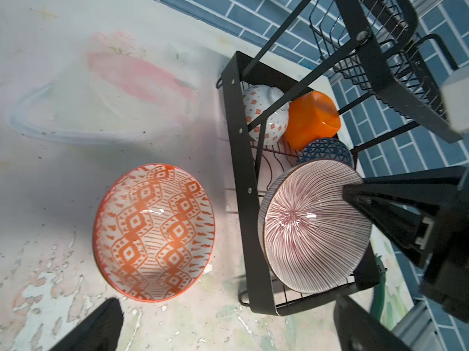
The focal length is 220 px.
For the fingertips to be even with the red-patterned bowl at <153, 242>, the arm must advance thirteen centimetres.
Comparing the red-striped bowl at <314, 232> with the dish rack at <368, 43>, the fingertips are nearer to the red-striped bowl.
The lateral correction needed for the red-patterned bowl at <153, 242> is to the left.
